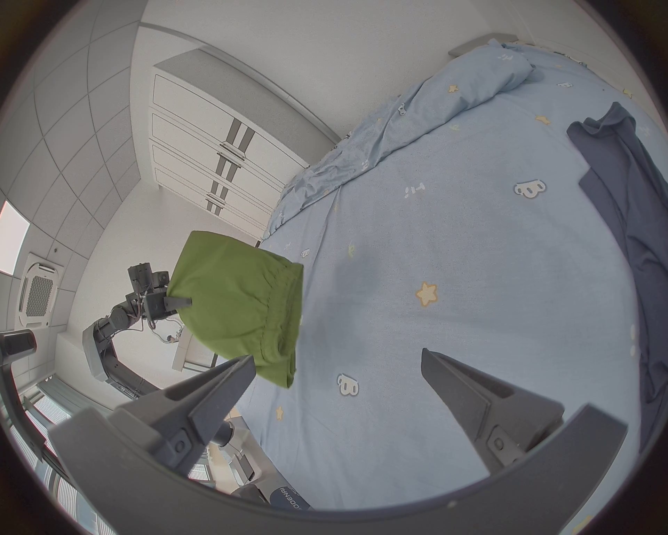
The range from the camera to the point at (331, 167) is 684 mm.
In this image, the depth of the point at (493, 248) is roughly 195 mm.
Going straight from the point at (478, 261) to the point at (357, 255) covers 248 mm.
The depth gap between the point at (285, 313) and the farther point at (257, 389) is 189 mm.
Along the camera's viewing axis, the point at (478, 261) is 206 mm out.
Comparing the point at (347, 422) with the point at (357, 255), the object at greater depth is the point at (357, 255).
